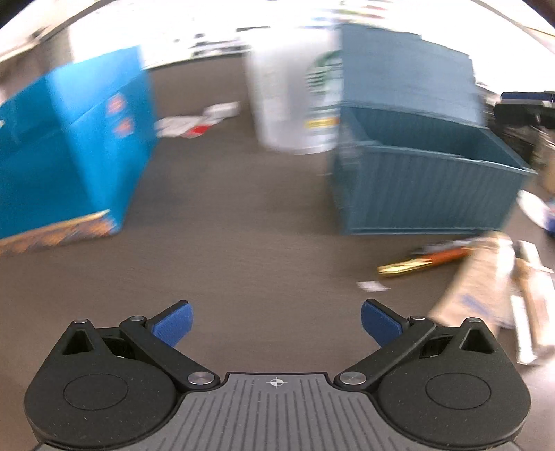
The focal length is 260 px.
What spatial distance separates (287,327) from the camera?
0.181 metres

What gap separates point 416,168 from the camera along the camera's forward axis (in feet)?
0.615

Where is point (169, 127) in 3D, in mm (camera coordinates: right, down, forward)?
(-222, -229, 460)

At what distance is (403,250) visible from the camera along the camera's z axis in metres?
0.228

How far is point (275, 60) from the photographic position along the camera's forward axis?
257mm

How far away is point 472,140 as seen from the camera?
25.8 cm

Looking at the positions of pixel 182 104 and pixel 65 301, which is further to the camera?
pixel 182 104

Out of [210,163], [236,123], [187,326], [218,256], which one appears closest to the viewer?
[187,326]

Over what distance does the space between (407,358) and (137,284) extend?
8.57 inches

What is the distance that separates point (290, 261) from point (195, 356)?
0.370 feet

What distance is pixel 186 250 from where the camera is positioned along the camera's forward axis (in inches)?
9.25

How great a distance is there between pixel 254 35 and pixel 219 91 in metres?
0.248

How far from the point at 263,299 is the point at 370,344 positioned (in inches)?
3.49

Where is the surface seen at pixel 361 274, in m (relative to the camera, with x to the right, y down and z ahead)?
(0.071, 0.029, 0.212)

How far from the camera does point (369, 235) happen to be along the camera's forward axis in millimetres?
243

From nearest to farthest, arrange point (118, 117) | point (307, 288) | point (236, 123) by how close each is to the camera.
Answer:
point (307, 288)
point (118, 117)
point (236, 123)

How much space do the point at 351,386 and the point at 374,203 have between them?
185 millimetres

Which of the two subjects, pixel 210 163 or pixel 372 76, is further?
pixel 210 163

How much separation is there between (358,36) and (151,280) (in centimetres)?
33.2

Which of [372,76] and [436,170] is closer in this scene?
[436,170]

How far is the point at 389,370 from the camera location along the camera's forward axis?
0.212 ft

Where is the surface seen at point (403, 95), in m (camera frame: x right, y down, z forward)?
(0.144, -0.167, 0.241)

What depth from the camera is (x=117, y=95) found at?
0.248 metres
